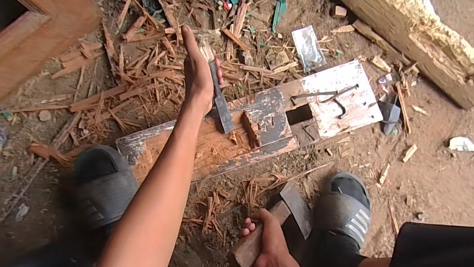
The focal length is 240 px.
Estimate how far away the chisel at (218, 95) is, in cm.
45.8
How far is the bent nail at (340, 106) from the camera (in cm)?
50.3
